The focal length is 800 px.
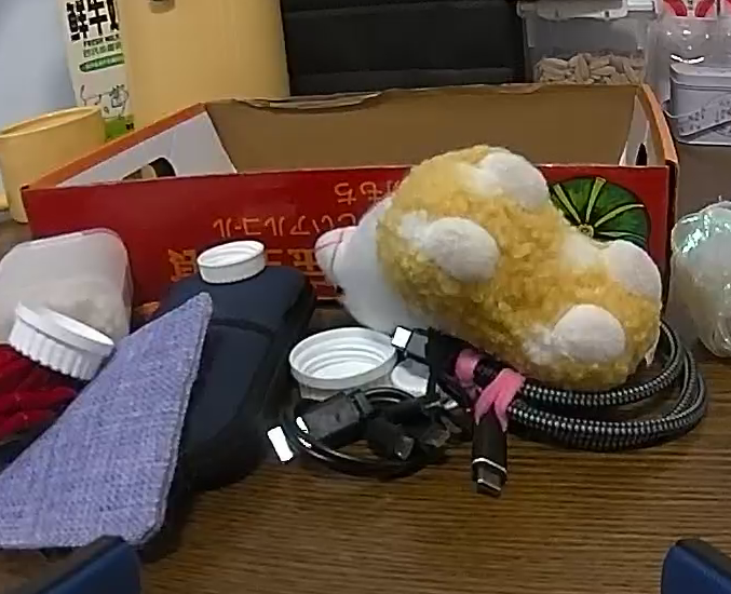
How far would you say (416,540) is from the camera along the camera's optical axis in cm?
22.6

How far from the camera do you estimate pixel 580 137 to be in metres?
0.525

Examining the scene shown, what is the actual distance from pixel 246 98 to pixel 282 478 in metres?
0.436

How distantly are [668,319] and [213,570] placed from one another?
216 mm

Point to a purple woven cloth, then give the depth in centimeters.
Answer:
[79, 440], 25.0 centimeters

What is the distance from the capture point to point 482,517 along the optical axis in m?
0.232

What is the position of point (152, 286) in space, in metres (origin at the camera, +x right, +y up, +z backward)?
(-0.108, 0.006, -0.400)

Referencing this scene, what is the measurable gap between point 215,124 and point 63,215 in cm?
22.1

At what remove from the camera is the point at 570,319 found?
24.8 centimetres

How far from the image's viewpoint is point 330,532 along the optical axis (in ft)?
0.764

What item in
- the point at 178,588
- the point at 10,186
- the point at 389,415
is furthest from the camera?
the point at 10,186

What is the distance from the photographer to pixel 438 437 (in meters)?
0.255

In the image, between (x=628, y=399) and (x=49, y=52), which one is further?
(x=49, y=52)

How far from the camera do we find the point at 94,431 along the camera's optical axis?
251mm

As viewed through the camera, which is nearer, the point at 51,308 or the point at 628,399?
the point at 628,399

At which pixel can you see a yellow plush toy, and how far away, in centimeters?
[511,256], 24.5 centimeters

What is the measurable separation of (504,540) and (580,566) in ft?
0.080

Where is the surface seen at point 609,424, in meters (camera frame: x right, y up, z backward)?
(0.079, -0.041, -0.250)

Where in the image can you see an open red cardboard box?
[349,207]

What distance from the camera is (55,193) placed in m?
0.390
